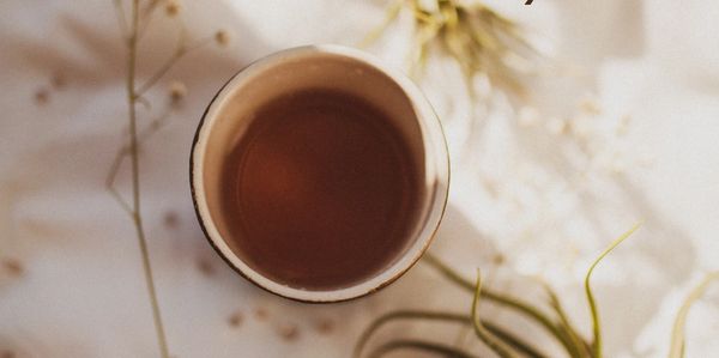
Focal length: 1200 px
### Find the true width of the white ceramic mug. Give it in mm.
About 82 mm.

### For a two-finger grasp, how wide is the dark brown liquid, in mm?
About 67 mm, judging by the image.

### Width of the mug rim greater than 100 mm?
no

